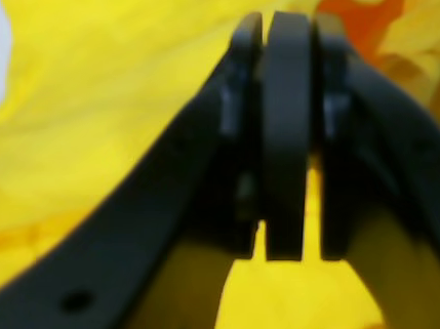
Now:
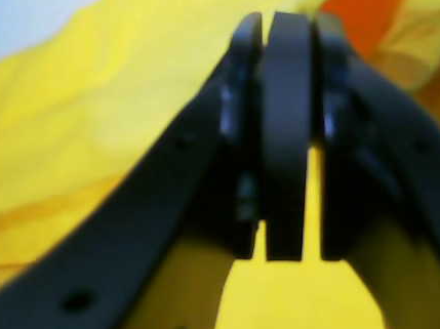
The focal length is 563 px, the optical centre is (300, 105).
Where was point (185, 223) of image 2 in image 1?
on the gripper
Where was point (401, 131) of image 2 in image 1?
on the gripper
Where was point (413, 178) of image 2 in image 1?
on the gripper
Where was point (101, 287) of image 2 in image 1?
on the gripper
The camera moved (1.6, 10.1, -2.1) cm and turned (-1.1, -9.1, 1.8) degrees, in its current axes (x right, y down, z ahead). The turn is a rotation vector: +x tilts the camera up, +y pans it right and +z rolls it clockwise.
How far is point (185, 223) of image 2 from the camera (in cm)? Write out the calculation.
In image 1: it moves with the camera, so can't triangulate
Depth ≈ 7.1 cm
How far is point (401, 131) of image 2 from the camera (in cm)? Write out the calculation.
In image 1: it moves with the camera, so can't triangulate
Depth ≈ 8.6 cm
